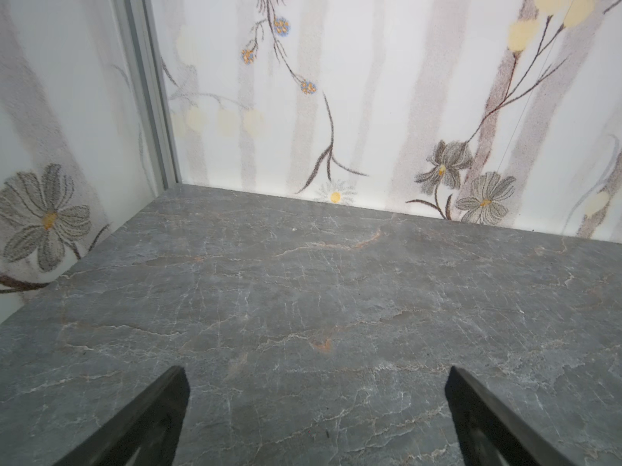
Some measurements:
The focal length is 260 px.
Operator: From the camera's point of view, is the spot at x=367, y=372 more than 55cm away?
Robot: no
